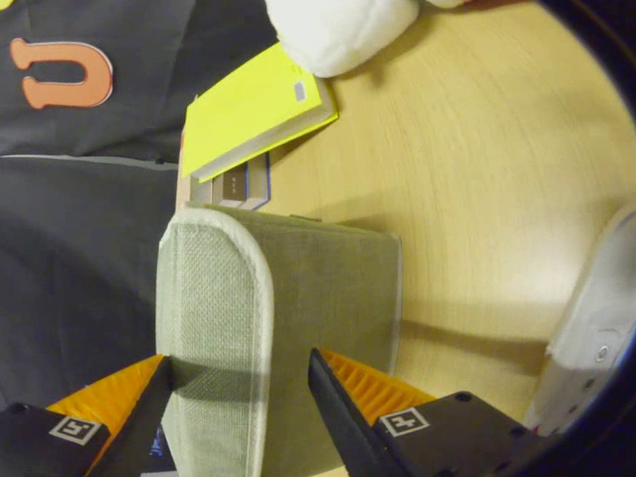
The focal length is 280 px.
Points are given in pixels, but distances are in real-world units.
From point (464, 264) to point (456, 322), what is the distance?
0.047 m

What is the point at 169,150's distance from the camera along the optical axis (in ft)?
2.481

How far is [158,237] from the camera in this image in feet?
2.750

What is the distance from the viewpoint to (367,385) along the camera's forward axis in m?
0.103

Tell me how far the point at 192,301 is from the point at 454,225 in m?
0.186

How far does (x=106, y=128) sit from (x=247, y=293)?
819mm

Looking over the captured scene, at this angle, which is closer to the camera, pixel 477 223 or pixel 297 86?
pixel 477 223

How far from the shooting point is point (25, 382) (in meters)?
0.461

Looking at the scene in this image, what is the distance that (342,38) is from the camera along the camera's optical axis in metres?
0.188

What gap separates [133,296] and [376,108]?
3.058 ft

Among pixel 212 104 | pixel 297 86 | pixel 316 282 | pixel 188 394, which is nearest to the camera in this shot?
pixel 188 394

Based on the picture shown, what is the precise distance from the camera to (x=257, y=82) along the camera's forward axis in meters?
0.333

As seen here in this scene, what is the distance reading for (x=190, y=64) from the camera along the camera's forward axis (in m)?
0.445

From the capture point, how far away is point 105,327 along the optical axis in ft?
2.356

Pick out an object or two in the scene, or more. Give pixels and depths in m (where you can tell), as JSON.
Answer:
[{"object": "white shoe", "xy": [601, 304]}, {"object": "small carton", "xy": [235, 185], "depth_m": 0.420}, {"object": "yellow book", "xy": [252, 106], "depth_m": 0.334}, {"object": "green fabric storage box", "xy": [336, 286], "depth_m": 0.171}, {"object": "wooden table", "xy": [486, 145]}]

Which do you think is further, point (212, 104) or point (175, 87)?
point (175, 87)

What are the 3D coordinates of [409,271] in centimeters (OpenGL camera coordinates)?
(7.8, -3.0, -22.8)

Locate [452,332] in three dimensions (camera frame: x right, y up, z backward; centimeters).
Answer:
(10.5, -7.6, -18.1)
